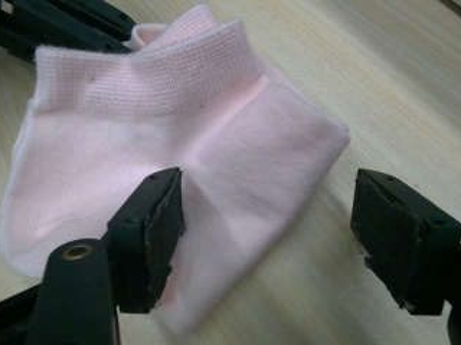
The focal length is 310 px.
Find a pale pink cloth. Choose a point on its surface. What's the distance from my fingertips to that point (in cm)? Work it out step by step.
Where the fingertips would meet: at (264, 190), depth ≈ 11.2 cm
Pale pink cloth: at (183, 104), depth ≈ 9.9 cm
Ahead = object depth - fingertip depth = 9.9 - 11.2 = -1.3 cm
Right of the fingertips ≈ -2.7 cm
Down from the fingertips ≈ -2.8 cm
Distance = sqrt(ahead^2 + right^2 + down^2) = sqrt((-1.3)^2 + (-2.7)^2 + (-2.8)^2) = 4.1 cm
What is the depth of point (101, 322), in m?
0.044
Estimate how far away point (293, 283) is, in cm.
10.3
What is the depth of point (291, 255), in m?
0.107
